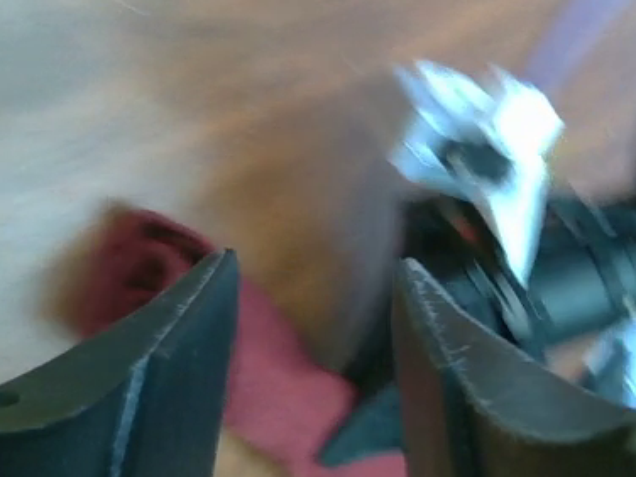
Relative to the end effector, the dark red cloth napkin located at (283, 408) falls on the left.
